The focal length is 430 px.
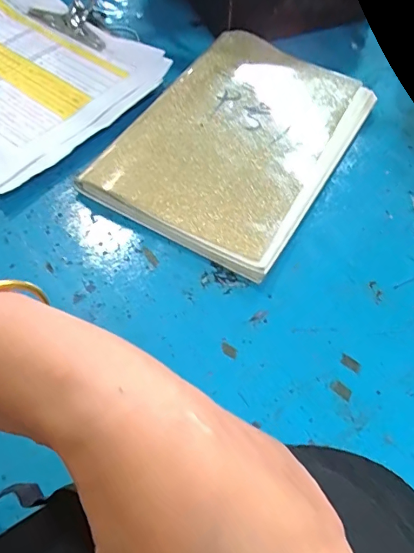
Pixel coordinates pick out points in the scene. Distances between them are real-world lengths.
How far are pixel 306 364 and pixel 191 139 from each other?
0.214 m

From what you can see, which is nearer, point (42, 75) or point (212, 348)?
point (212, 348)

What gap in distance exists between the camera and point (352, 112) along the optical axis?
16.46 inches

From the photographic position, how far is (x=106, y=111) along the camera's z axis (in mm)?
404

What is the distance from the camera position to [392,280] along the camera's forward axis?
335mm

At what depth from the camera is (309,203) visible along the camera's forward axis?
36.0 centimetres

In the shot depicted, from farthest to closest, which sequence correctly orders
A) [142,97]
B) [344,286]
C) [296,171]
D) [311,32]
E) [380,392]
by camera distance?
[311,32] → [142,97] → [296,171] → [344,286] → [380,392]

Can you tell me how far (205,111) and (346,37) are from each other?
23.6 centimetres

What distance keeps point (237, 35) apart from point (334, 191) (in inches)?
8.55

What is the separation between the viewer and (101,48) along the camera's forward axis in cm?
46.3

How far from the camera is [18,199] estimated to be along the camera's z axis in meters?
0.362

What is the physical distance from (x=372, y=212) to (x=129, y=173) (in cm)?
20.9

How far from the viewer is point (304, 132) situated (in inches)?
15.83

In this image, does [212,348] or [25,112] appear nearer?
[212,348]

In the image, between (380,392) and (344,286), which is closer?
(380,392)

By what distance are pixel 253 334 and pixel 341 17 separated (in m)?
0.426

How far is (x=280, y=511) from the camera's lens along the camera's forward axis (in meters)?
0.120

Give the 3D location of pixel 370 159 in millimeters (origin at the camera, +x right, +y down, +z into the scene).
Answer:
(151, -107, 401)

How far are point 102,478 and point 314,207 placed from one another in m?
0.304

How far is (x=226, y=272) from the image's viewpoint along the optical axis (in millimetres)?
333

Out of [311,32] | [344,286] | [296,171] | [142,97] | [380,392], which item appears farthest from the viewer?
[311,32]

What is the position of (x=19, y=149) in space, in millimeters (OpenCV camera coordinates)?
(-163, -110, 376)

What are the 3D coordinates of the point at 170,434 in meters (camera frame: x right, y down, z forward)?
(-0.010, 0.042, 0.115)
